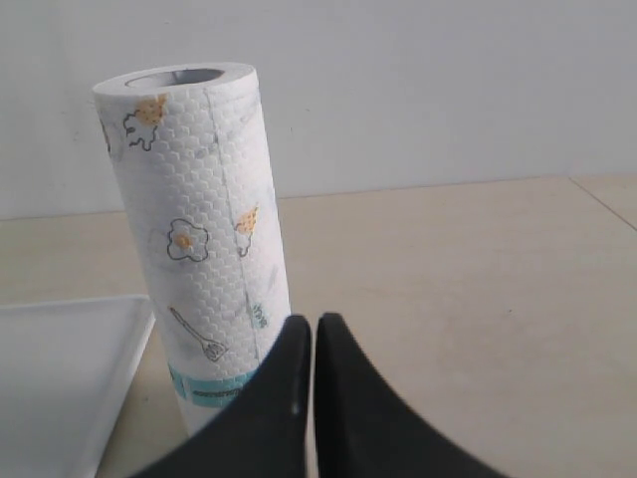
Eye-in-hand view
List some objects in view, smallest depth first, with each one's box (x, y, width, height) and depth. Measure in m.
white paper towel roll: [94, 63, 196, 370], 0.226 m
white plastic tray: [0, 296, 154, 182], 0.418 m

